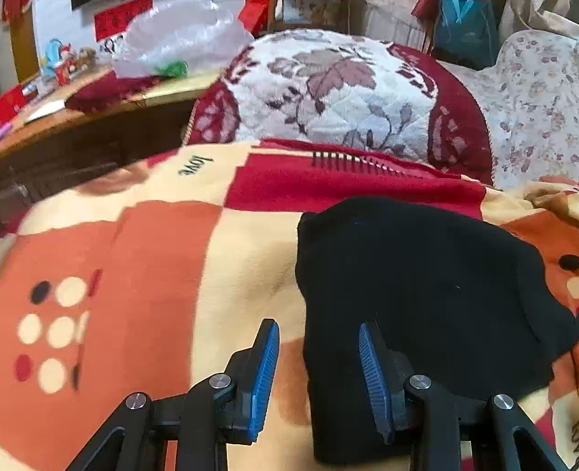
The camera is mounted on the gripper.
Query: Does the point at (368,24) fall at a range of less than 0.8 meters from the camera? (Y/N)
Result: N.
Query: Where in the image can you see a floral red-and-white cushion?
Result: (344,85)
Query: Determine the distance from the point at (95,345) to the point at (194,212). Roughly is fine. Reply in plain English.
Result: The distance is about 0.14 meters.
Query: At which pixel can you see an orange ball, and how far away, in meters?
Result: I don't see any orange ball in this image.
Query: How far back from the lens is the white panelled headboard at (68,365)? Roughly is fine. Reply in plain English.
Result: I can't answer that: there isn't a white panelled headboard in the photo.
